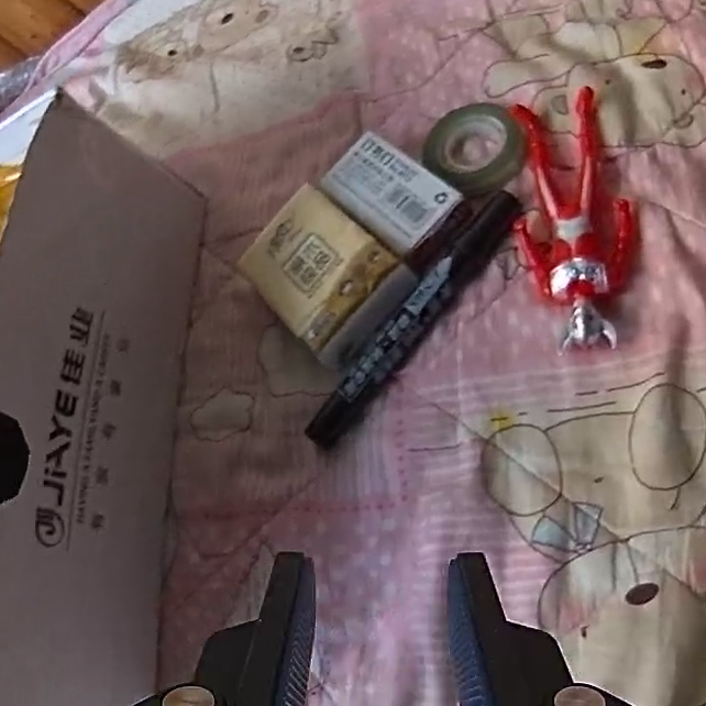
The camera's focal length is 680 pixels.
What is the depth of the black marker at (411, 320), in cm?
28.9
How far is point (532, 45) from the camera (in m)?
0.30
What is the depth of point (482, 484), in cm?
25.5
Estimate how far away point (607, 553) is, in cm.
22.7
